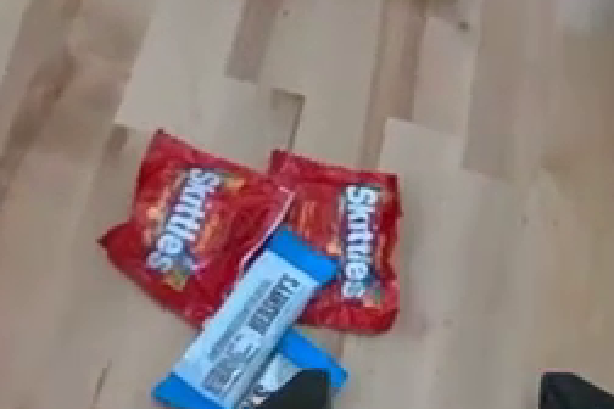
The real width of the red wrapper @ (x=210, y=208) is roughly 2.2in.
